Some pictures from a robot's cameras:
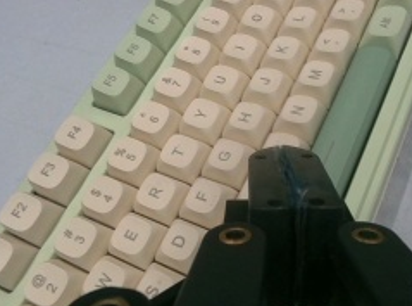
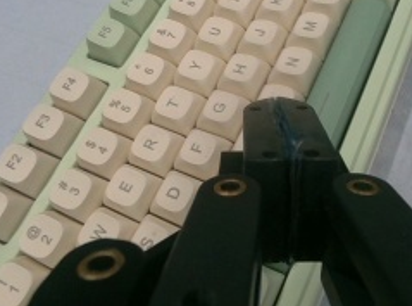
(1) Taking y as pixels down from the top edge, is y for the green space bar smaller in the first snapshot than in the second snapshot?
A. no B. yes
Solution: A
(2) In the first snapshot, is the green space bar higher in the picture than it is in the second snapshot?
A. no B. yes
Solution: A
